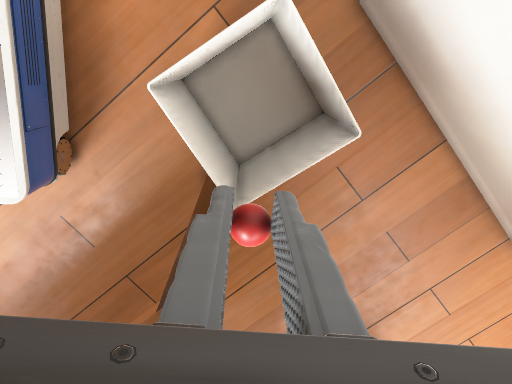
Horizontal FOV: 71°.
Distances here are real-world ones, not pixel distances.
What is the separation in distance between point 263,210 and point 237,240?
0.91 inches

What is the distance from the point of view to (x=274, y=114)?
1023 millimetres

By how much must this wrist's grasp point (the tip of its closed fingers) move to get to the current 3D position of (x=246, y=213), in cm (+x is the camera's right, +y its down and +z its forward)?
(-0.3, 0.3, -0.4)

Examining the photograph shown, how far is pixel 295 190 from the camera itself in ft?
3.625

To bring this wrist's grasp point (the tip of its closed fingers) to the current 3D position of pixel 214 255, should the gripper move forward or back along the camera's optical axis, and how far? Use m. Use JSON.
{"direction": "back", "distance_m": 0.082}

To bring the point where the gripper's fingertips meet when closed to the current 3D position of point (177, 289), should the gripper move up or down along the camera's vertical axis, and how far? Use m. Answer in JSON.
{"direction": "down", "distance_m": 0.020}

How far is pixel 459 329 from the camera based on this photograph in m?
1.294

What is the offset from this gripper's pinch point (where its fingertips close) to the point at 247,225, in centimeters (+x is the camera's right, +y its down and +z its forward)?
(-0.3, 1.0, -0.7)

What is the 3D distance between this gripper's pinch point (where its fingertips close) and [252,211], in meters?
0.004

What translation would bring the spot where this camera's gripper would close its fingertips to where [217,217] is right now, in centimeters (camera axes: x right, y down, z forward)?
(-1.5, 0.2, -5.0)

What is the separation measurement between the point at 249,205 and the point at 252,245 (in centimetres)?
2.3

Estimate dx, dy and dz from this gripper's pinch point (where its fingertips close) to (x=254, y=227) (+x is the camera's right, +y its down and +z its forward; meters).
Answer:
(0.001, 0.011, -0.006)

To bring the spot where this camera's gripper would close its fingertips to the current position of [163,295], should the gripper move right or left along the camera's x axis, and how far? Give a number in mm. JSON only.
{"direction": "left", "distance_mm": 129}

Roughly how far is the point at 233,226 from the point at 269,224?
21 mm

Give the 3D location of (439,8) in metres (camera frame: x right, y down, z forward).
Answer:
(0.327, -0.327, 0.639)

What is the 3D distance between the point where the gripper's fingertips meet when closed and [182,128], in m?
0.543

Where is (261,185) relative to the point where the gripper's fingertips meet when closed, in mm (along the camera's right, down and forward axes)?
(14, -23, 572)

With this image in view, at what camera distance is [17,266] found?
1.169 meters

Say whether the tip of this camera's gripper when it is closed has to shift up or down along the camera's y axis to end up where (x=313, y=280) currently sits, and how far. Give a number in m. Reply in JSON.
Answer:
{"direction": "down", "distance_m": 0.020}

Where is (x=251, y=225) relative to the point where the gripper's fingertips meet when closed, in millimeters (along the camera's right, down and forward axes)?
(-1, 10, -7)
